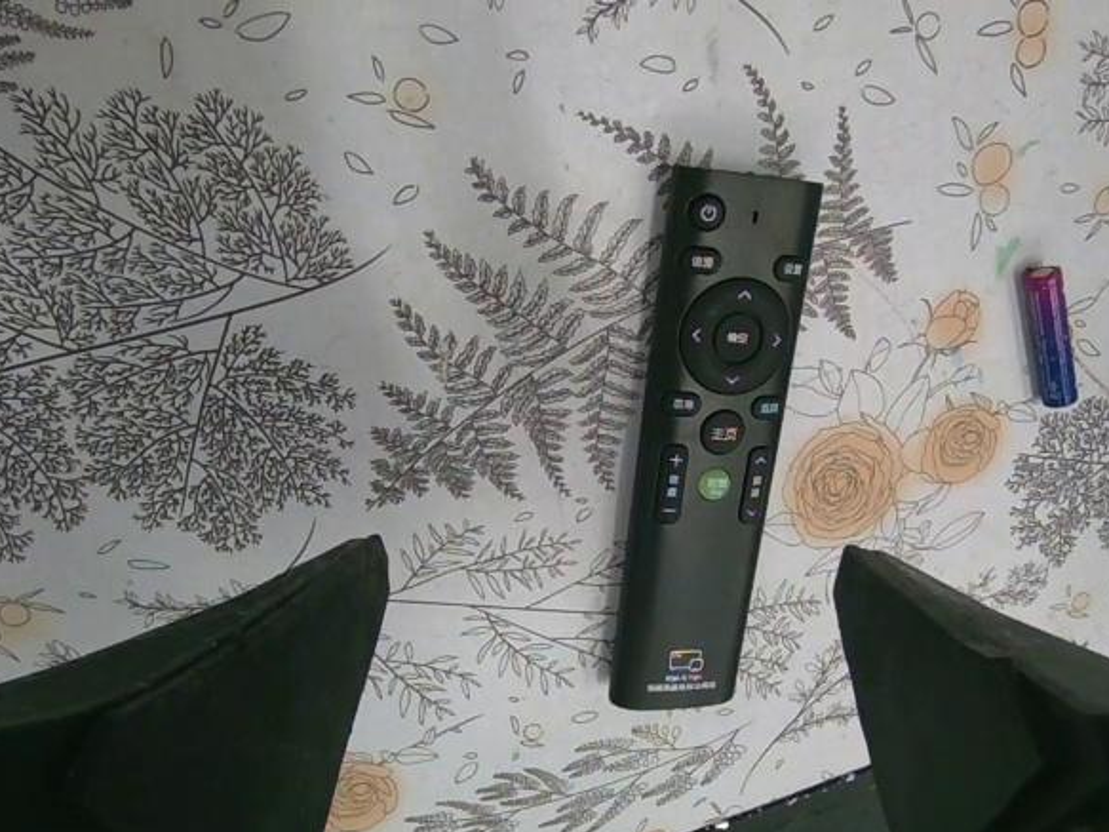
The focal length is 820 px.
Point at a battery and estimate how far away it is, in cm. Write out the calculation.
Pixel: (1043, 280)
Edges: (1041, 266), (1060, 406)
Size in pixels = √((1060 - 1041)² + (406 - 266)²) = 141 px
True size ≈ 4.4 cm
Depth = focal length · true size / size in pixels = 820 · 4.4 / 141 = 25.6 cm
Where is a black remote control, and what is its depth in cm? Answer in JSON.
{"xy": [740, 219], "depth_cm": 19.7}
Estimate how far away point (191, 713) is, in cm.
8.6
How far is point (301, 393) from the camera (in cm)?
19.9
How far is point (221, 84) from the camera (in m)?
0.173
